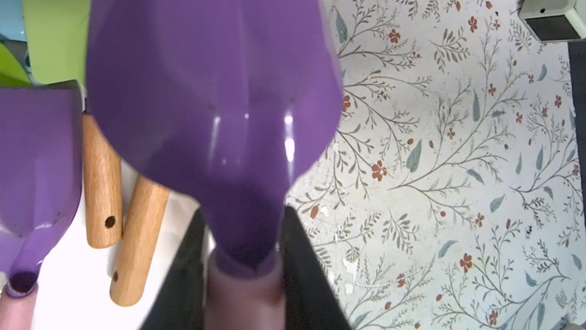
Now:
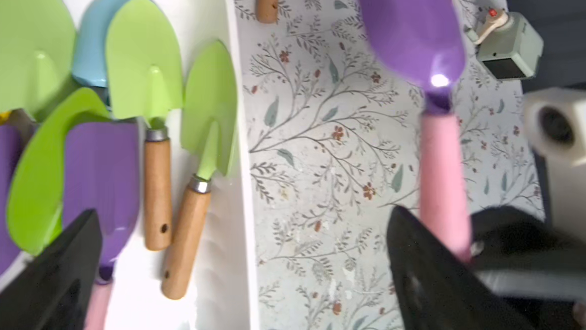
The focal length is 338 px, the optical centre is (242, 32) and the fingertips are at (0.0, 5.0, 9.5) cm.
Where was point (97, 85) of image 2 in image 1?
[14, 39]
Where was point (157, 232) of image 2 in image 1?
[101, 227]
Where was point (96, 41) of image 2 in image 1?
out of view
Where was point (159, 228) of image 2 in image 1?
[104, 221]
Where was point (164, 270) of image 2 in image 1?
[113, 271]
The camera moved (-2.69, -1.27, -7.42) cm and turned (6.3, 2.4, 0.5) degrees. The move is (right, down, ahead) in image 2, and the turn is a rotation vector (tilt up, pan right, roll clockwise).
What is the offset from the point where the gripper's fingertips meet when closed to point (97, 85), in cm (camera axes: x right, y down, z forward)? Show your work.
In image 1: (14, 39)
Lens distortion: small
Without the rotation = (14, 39) rotated by (-6.3, -2.4, -0.5) degrees = (-9, 79)
Parallax in x = -9 − 97 = -106 px
Pixels from centre = -9 − 242 = -251 px
Depth = (focal length × move right − pixels from centre × move ahead) ÷ parallax = (338 × (-2.69) − (-251) × (-7.42)) ÷ (-106) = (-909.22 − 1862.42) ÷ (-106) = -2771.64 ÷ (-106) = 26.1 cm
Right of the camera ≈ -11.2 cm
Down from the camera ≈ 3.8 cm
Offset = (right, down, depth) − fingertips = (-11.2, 3.8, 26.1) − (0.0, 5.0, 9.5) = (-11.2, -1.2, 16.6) cm
Between the fingers? no
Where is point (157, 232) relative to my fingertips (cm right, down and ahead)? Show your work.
In image 1: (101, 227)
Lens distortion: small
Without the rotation = (101, 227) rotated by (-6.3, -2.4, -0.5) degrees = (75, 286)
Parallax in x = 75 − 157 = -82 px
Pixels from centre = 75 − 242 = -167 px
Depth = (focal length × move right − pixels from centre × move ahead) ÷ parallax = (338 × (-2.69) − (-167) × (-7.42)) ÷ (-82) = (-909.22 − 1239.14) ÷ (-82) = -2148.36 ÷ (-82) = 26.2 cm
Right of the camera ≈ -6.6 cm
Down from the camera ≈ 14.5 cm
Offset = (right, down, depth) − fingertips = (-6.6, 14.5, 26.2) − (0.0, 5.0, 9.5) = (-6.6, 9.5, 16.7) cm
Between the fingers? no
